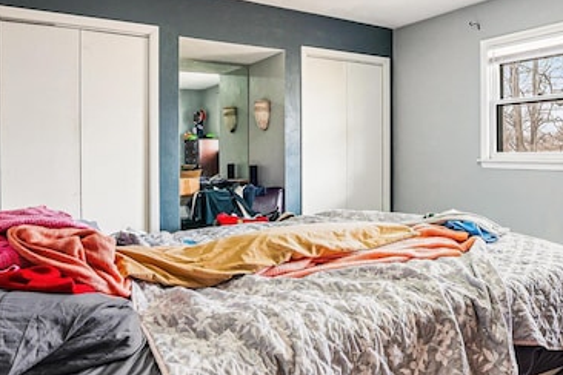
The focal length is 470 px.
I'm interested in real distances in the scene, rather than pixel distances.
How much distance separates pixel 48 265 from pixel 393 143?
4.21 m

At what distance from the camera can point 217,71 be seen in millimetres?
4967

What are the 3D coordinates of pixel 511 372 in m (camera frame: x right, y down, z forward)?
(0.69, 0.55, 1.38)

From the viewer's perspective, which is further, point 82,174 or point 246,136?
point 246,136

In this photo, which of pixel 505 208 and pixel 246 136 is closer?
pixel 505 208

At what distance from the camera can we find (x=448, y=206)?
14.3ft

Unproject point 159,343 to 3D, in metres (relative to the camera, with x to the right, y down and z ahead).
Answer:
(-0.28, 0.36, 1.14)

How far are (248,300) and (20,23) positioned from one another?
298cm

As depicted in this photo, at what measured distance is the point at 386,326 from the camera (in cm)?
128

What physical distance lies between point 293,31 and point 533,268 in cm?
333

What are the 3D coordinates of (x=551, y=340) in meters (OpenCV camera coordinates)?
(0.93, 0.52, 1.57)

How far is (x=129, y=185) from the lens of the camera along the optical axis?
3.79 m

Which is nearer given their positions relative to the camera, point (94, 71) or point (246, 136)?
point (94, 71)

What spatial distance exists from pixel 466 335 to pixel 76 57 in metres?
3.27

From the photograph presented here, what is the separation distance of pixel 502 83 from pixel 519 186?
92cm

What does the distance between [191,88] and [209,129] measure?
45 cm

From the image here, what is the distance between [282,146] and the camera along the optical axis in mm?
4484

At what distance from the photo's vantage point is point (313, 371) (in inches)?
43.7

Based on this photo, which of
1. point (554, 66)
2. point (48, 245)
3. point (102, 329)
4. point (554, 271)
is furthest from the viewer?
point (554, 66)

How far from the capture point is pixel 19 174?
3.44 m

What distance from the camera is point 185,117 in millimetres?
4744

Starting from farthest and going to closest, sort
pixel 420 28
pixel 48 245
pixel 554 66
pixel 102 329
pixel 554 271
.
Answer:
pixel 420 28 > pixel 554 66 > pixel 554 271 > pixel 48 245 > pixel 102 329

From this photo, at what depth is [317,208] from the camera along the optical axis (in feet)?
15.3
